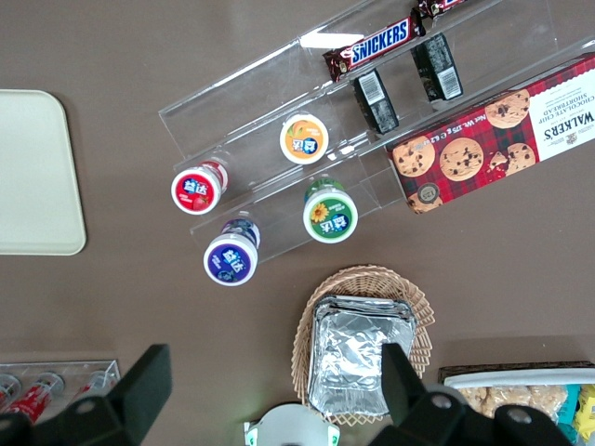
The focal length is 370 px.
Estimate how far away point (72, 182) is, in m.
0.571
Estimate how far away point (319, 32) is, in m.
0.510
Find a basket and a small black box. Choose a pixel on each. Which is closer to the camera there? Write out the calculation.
Basket: at (370, 281), depth ≈ 61.7 cm
Small black box: at (375, 104), depth ≈ 40.4 cm
Depths: 40.4 < 61.7
Closer: small black box
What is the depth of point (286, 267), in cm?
61.9
